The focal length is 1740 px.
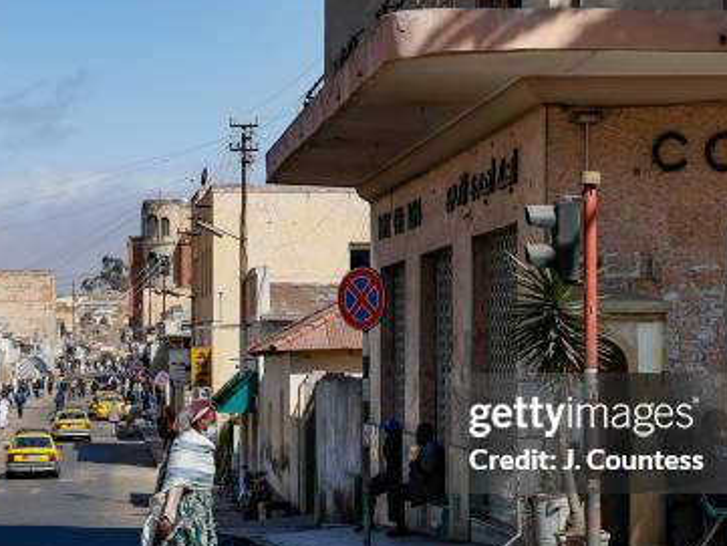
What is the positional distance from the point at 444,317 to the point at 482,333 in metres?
2.64

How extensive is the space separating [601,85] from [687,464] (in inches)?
127

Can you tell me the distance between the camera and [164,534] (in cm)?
1199

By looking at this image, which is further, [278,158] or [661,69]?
[278,158]

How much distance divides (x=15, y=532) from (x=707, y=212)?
1149 centimetres

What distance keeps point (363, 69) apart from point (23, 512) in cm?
2587

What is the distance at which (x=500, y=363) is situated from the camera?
701 inches

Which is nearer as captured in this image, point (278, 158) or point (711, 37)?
point (711, 37)

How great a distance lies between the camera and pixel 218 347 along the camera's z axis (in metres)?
65.6

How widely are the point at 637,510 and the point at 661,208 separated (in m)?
2.57

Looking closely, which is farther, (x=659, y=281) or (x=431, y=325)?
(x=431, y=325)

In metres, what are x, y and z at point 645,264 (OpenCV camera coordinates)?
(2.39, -0.07, 14.79)

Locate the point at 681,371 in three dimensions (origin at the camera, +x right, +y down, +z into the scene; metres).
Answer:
(2.73, 0.85, 14.96)

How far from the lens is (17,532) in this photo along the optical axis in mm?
22620

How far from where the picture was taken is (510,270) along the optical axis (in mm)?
16653

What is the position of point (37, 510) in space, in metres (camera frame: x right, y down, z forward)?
(-7.46, 5.43, 39.56)

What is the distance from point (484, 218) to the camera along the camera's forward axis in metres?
17.7

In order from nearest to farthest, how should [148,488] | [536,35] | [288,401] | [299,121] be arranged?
[536,35] → [299,121] → [288,401] → [148,488]

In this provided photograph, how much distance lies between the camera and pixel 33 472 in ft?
180

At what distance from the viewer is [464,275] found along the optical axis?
18522mm

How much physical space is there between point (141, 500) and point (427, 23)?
104 ft

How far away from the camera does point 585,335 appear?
12.9 m

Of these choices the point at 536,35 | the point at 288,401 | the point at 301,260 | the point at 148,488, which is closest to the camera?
the point at 536,35
